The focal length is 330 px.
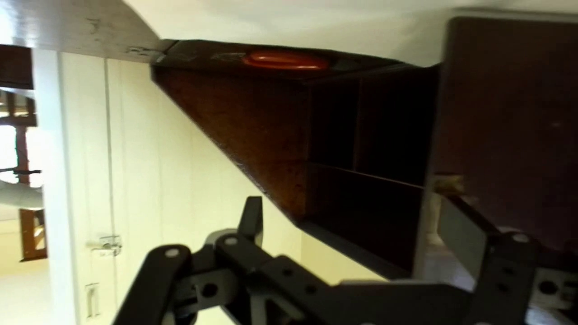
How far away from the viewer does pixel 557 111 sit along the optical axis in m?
0.193

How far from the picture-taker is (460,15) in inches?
7.76

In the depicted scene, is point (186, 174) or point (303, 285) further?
point (186, 174)

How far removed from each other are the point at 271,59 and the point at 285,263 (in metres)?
0.258

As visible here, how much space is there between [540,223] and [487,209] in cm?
3.5

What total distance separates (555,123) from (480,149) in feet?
0.155

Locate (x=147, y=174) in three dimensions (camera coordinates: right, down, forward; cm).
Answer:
(-35.1, 2.6, 81.2)

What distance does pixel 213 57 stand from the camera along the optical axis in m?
0.361

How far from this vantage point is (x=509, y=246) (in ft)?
0.365

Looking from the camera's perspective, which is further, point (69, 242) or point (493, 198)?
point (69, 242)

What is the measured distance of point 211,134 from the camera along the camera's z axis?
0.479 metres

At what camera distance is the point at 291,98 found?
521mm

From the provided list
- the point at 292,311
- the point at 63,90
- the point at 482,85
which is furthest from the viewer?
the point at 63,90

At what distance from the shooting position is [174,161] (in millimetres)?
834

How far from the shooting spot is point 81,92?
719mm

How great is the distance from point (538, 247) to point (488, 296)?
0.048 m

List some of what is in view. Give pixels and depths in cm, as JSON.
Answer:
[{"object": "door", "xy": [509, 113], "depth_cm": 19.1}]

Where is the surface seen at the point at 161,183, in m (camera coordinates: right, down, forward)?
(-0.325, 0.050, 0.830)
